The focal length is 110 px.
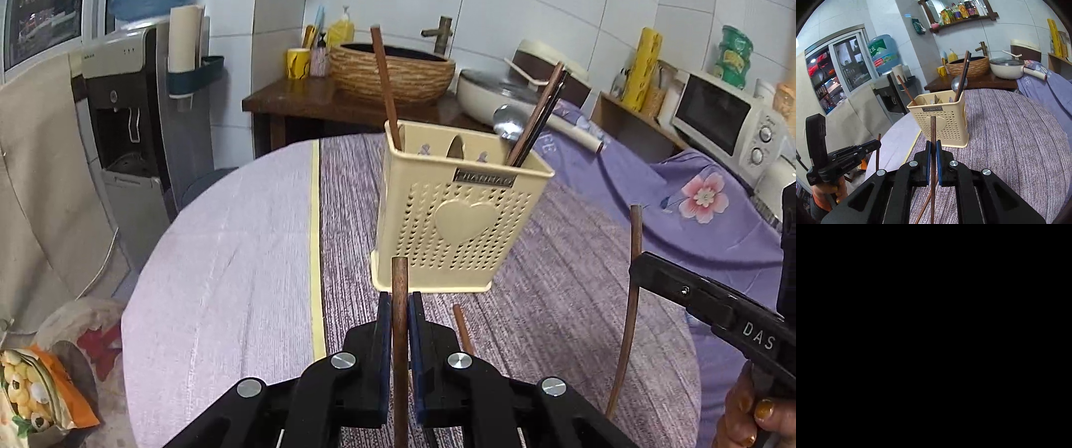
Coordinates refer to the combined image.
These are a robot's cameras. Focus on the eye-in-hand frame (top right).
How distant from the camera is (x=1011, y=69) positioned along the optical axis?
1.607 ft

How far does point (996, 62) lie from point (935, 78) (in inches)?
26.88

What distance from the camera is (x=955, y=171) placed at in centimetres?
7.3

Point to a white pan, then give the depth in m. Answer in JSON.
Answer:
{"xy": [1006, 69], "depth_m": 0.509}

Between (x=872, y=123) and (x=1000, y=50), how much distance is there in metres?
1.577

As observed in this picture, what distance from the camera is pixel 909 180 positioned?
6.2cm

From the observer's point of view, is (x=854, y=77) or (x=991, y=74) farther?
(x=854, y=77)

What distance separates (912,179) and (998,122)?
35.3 centimetres

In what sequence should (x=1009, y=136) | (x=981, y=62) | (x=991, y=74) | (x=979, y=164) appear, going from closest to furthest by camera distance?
(x=979, y=164)
(x=1009, y=136)
(x=981, y=62)
(x=991, y=74)

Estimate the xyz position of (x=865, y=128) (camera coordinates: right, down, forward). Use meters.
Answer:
(-0.751, 0.139, 0.986)

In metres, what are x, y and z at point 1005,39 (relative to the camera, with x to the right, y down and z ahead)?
(0.688, -0.746, 0.641)

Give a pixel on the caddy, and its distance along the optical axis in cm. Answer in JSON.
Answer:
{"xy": [947, 124], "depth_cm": 26.1}

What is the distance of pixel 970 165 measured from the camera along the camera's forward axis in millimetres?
242

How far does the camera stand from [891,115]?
1.198 m

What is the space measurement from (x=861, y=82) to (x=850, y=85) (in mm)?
145

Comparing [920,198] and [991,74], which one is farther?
[991,74]

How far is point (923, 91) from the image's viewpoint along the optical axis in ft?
3.630

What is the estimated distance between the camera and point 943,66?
1067 millimetres

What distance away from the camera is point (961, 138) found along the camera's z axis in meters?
0.279
